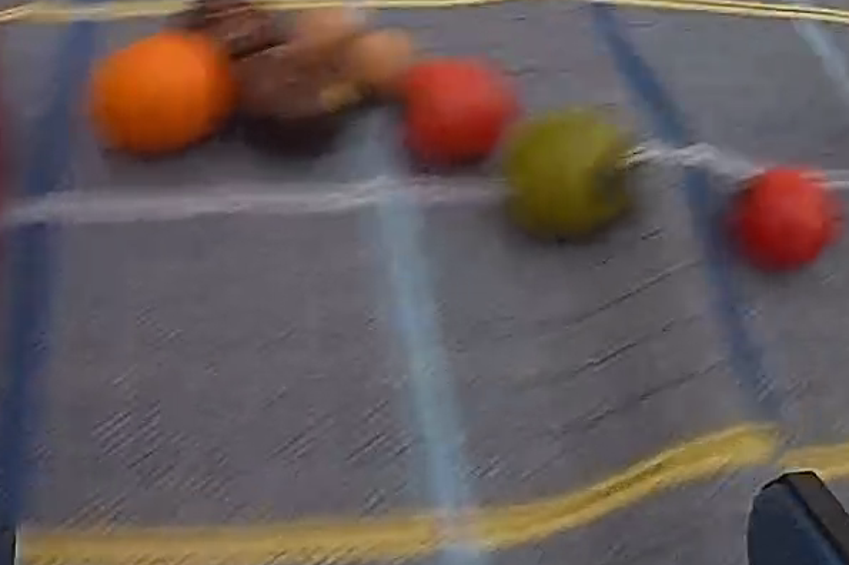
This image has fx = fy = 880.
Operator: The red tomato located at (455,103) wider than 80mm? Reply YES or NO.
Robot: NO
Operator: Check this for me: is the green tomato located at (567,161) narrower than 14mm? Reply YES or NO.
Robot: NO
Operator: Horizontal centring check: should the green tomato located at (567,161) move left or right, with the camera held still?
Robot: left
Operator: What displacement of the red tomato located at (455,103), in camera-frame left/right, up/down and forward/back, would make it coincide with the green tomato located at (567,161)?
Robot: 29mm to the right, then 19mm down, then 23mm back
